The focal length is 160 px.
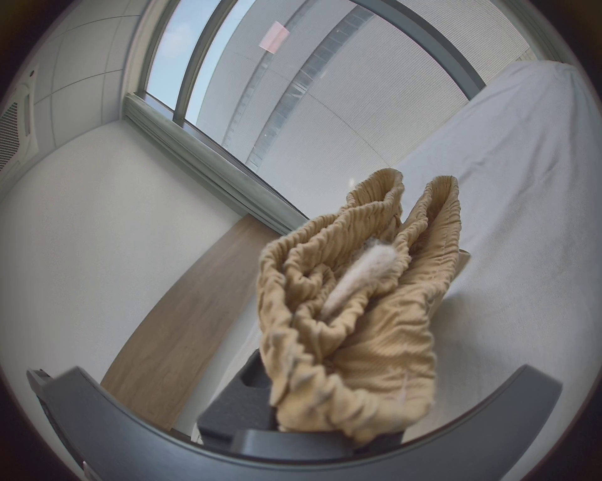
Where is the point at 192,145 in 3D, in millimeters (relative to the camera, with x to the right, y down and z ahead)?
(-831, -735, 998)

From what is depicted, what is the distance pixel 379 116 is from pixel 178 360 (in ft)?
5.342

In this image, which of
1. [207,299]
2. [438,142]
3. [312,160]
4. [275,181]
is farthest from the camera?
[275,181]

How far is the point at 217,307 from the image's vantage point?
80.4 cm

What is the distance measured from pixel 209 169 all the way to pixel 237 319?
1.083 meters

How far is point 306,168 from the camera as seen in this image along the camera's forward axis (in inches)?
41.05

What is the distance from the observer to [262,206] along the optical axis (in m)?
1.164

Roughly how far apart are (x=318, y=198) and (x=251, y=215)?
0.559 meters

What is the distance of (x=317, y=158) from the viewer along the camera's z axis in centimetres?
98.0

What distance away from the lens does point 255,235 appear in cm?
121.3

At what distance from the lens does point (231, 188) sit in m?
1.145

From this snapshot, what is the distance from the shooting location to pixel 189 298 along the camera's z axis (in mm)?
747

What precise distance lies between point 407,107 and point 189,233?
5.126 feet

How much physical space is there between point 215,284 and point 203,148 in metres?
0.997

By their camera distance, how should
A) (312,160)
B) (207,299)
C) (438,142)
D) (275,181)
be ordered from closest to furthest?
1. (438,142)
2. (207,299)
3. (312,160)
4. (275,181)

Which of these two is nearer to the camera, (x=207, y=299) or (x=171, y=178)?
(x=207, y=299)

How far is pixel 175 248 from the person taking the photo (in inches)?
35.24

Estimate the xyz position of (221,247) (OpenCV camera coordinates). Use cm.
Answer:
(-52.7, 4.6, 101.2)

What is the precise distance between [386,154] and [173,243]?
1.442m

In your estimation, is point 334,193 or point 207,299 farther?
point 334,193

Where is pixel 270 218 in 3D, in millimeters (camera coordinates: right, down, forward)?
(-228, -169, 1221)

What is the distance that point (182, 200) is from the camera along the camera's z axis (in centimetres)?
108.1
